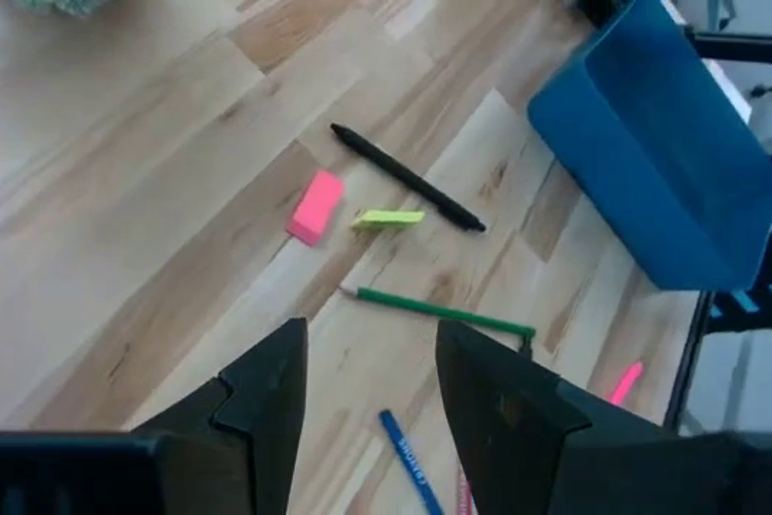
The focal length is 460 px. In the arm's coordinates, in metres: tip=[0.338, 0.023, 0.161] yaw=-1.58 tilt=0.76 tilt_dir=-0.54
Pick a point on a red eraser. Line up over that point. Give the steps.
Red eraser: pixel (323, 193)
Spot straight below the gripper: (222, 374)
Offset right in the picture: about 0.058 m
Offset up in the picture: about 0.120 m
Picture right, in the arm's axes = (cos(yaw), sin(yaw)) = (cos(-1.58), sin(-1.58)) = (-0.009, -1.000)
Picture up, in the arm's axes = (-sin(yaw), cos(yaw)) = (1.000, -0.009)
Move = offset right * picture right + offset up * picture up = 0.058 * (-0.009, -1.000) + 0.120 * (1.000, -0.009) = (0.119, -0.059) m
New position = tip + move = (0.338, 0.023) + (0.119, -0.059) = (0.457, -0.036) m
Distance to move = sqrt(0.119^2 + (-0.059)^2) = 0.133 m
Lined up already (within 0.02 m)? 0.133 >= 0.02, so no
